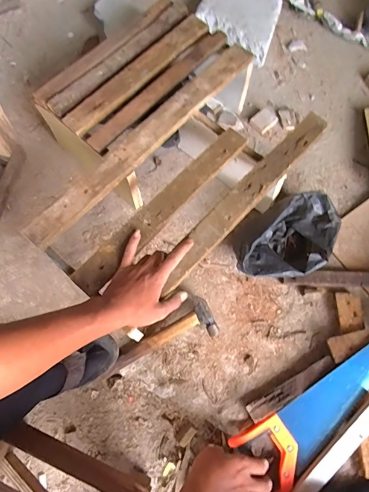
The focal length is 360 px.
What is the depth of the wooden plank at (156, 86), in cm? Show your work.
Opposite edges: (91, 146), (221, 34)
Physical size ~ 32.9 cm
Size in pixels = sqrt((221 - 91)**2 + (146 - 34)**2) = 172 px
Depth = focal length * physical size / size in pixels = 360 * 32.9 / 172 = 68.9 cm
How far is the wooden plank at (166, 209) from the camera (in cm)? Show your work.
Opposite edges: (79, 287), (239, 135)
Physical size ~ 36.7 cm
Size in pixels = sqrt((239 - 79)**2 + (287 - 135)**2) = 221 px
Depth = focal length * physical size / size in pixels = 360 * 36.7 / 221 = 59.8 cm
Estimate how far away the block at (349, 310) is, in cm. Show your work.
Opposite edges: (346, 292), (352, 331)
Physical size ~ 7.8 cm
Size in pixels = sqrt((352 - 346)**2 + (331 - 292)**2) = 39 px
Depth = focal length * physical size / size in pixels = 360 * 7.8 / 39 = 72.0 cm
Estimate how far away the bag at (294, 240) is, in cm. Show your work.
Opposite edges: (234, 246), (333, 246)
Physical size ~ 19.7 cm
Size in pixels = 333 - 234 = 99 px
Depth = focal length * physical size / size in pixels = 360 * 19.7 / 99 = 71.6 cm
